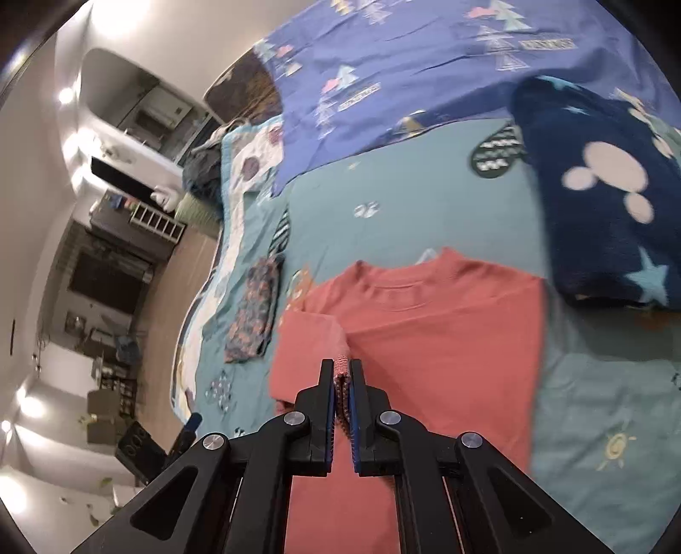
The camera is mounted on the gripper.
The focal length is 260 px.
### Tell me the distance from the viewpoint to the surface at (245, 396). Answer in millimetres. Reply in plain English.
Measured from the camera, the surface at (245, 396) is 594 millimetres away.

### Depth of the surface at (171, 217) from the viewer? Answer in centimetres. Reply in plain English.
The surface at (171, 217) appears at a camera distance of 339.5 centimetres.

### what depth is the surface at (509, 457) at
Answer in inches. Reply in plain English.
From the viewpoint of this photo, the surface at (509, 457) is 6.8 inches away.

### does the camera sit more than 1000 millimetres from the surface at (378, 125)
No.

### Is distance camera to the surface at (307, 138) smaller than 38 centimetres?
No.

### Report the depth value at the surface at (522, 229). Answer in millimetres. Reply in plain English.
Measured from the camera, the surface at (522, 229) is 250 millimetres away.

